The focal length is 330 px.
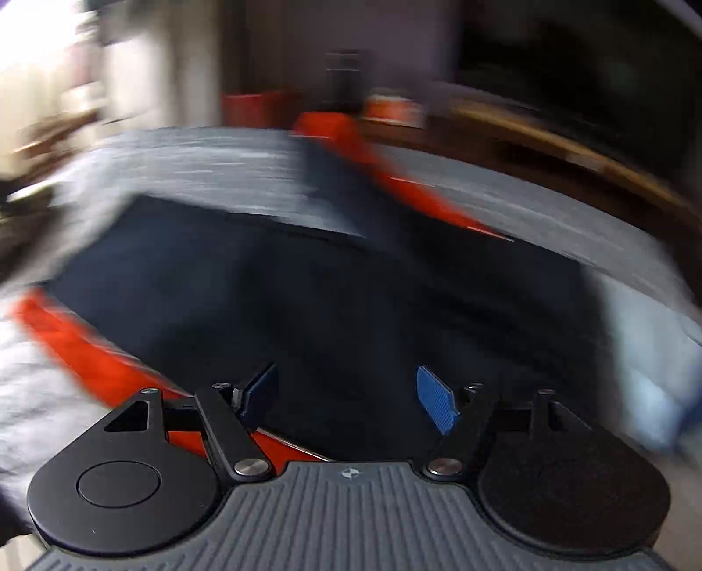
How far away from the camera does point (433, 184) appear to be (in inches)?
17.87

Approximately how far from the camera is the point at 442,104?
1092mm

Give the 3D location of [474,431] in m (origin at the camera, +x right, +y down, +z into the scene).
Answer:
(0.028, 0.031, 0.067)

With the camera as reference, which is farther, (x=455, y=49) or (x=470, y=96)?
(x=470, y=96)

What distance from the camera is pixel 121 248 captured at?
0.331m

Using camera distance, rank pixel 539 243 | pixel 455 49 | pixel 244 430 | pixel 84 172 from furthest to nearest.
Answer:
pixel 455 49
pixel 84 172
pixel 539 243
pixel 244 430

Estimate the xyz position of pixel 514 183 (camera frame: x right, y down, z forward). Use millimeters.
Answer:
(278, -190, 487)

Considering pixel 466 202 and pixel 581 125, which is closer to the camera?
pixel 466 202

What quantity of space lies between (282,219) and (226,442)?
34.3 cm

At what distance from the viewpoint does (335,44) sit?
1.006 m

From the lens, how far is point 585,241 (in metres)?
0.399

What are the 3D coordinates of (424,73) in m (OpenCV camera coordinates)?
(0.281, -0.853, 1.028)

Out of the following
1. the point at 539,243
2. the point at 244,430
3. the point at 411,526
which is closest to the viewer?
the point at 411,526

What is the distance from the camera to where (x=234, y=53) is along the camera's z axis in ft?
3.070

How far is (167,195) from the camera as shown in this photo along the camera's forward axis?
0.417m

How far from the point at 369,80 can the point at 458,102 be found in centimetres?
44.3

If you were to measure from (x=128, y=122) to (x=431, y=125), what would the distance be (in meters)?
1.151

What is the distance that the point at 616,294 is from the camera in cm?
32.7

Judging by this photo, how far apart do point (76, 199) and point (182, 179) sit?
24.3cm

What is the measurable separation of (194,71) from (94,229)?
2.861 ft

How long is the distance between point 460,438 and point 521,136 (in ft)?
3.031

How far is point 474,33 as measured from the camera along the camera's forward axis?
66.3 cm

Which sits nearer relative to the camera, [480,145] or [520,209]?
[520,209]
